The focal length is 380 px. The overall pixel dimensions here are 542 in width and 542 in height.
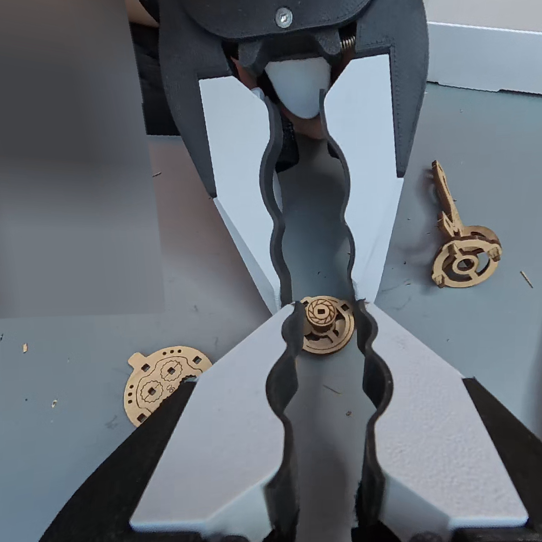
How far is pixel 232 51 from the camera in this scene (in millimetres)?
163

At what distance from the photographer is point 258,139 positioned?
15.6 cm

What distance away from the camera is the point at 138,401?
6.67 inches

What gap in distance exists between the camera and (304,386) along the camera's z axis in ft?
0.53

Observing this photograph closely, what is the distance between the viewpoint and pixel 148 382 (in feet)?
0.57

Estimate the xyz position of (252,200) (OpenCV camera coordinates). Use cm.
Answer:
(-0.6, -2.5, 16.0)

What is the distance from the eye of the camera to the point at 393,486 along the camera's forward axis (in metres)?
0.06

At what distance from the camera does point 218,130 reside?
160mm

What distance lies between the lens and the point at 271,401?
0.285 ft

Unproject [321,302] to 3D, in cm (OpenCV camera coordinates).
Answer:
(2.4, 1.6, 17.1)

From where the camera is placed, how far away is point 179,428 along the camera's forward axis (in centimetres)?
8.1

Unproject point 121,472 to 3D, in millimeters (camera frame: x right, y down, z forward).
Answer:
(-28, 40, 72)
